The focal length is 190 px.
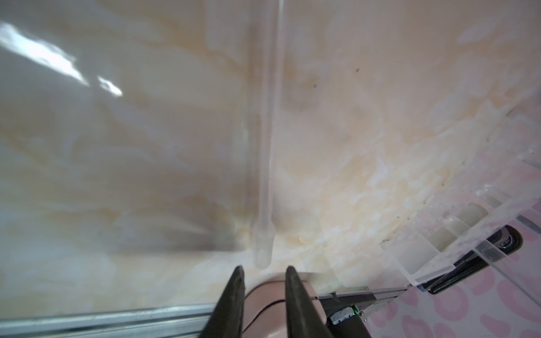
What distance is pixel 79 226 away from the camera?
2.53 inches

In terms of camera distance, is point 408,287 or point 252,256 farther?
point 408,287

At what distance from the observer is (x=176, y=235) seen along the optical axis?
83 mm

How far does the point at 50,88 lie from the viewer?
0.042 meters

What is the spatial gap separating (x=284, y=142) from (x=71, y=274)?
9.8cm

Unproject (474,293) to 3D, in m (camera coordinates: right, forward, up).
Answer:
(0.437, 0.390, -0.242)

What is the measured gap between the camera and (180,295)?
0.114 metres

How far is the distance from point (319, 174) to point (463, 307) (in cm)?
56.4

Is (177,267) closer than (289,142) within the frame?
No

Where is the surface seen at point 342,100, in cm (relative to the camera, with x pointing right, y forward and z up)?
(3.0, 7.1, 2.4)

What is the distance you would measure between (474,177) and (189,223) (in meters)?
0.228

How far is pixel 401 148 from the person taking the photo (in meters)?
0.102

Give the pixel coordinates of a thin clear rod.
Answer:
(268,131)

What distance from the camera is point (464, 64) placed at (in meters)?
0.081

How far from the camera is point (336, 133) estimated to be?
79mm

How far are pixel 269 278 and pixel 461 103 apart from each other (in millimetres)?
152

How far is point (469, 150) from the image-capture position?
0.131m

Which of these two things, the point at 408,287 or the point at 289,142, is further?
the point at 408,287
